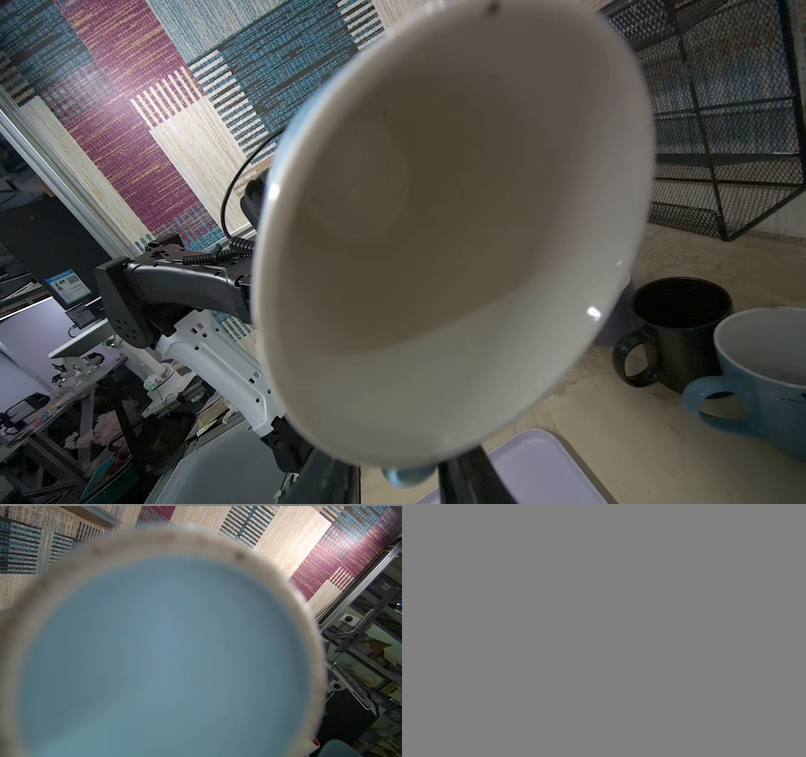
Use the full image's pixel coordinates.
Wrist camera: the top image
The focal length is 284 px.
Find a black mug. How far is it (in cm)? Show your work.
Position in the image: (680, 332)
Edge pixels: (662, 385), (683, 277)
Size in the image = sqrt((683 - 662)^2 + (385 - 277)^2) = 110 px
True size: about 12.0 cm
Depth = focal length * true size / size in the image = 284 * 12.0 / 110 = 31.0 cm
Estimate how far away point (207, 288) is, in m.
0.309
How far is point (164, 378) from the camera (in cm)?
112.4
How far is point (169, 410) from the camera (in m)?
1.094
